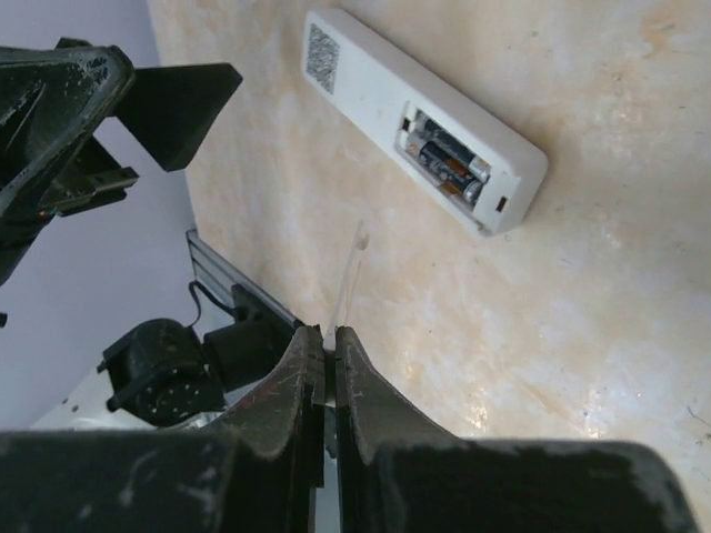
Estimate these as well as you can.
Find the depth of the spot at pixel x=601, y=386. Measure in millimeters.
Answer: 182 mm
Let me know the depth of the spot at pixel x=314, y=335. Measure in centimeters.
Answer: 13 cm
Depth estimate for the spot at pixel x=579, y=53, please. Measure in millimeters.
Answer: 154 mm
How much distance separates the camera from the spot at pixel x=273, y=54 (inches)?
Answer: 13 in
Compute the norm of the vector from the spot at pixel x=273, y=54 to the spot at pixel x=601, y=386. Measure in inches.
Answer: 11 in
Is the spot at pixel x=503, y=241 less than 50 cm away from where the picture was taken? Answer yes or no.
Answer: yes
